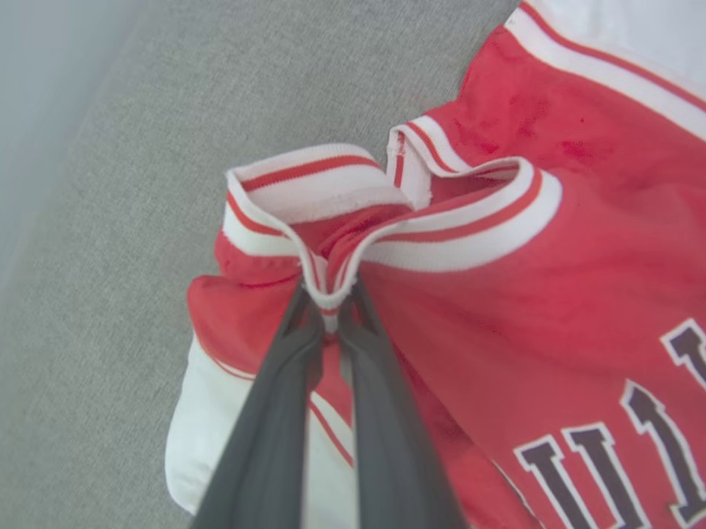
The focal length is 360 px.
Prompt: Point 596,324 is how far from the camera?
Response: 5.3 in

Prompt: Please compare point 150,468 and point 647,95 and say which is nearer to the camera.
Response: Point 647,95

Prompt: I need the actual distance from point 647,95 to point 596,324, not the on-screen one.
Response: 4.4 in

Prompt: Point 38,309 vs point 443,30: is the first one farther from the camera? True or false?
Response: True

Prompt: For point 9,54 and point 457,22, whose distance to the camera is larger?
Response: Point 9,54

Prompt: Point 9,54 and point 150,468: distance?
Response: 13.6 in

